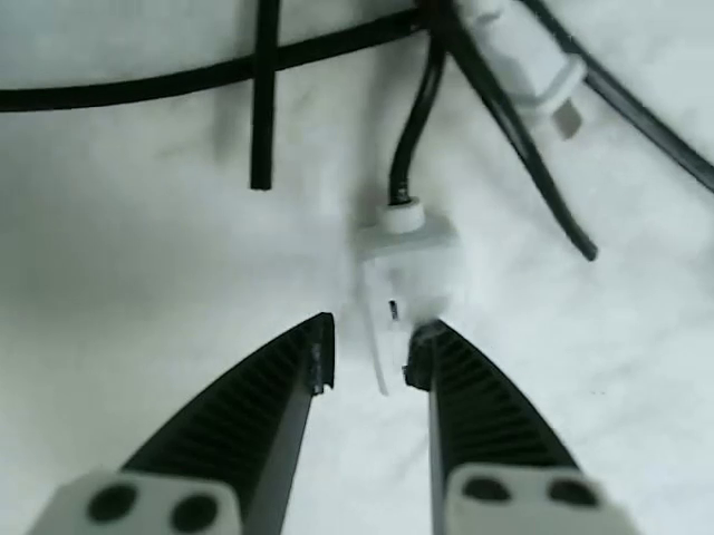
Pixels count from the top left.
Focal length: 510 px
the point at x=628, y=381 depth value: 17.3 cm
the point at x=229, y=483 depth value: 8.0 cm
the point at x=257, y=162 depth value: 12.6 cm
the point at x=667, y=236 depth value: 15.1 cm
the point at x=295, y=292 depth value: 16.1 cm
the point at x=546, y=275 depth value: 15.7 cm
